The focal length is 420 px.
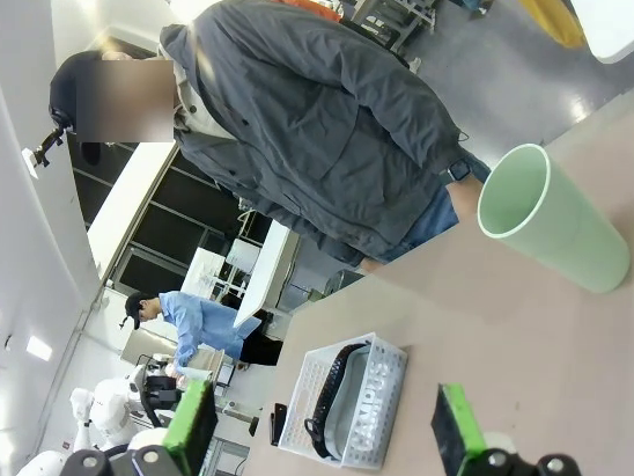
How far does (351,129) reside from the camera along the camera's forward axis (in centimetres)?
74.9

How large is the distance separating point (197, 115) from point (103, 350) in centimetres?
555.4

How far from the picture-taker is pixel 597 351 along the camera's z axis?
345 mm

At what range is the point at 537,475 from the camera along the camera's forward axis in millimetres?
85

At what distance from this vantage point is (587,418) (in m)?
0.321

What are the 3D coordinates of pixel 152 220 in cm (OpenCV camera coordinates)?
(-214.6, -24.6, 523.1)

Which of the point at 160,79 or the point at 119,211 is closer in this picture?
the point at 160,79

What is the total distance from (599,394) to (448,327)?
1.124 feet

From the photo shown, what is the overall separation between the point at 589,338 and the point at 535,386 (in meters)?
0.087

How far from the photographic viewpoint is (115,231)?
5073 mm

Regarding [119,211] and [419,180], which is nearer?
[419,180]

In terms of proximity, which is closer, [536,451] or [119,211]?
[536,451]

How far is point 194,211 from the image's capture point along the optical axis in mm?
5284

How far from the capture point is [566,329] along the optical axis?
0.401 meters

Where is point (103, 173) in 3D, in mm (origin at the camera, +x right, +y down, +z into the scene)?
(-2698, -862, 4871)

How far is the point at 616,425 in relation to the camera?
0.931 feet

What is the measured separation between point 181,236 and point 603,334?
5.346 meters

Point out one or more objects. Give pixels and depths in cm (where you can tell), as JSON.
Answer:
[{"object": "basket", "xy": [296, 409]}, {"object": "cup", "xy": [552, 217], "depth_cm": 30.1}]
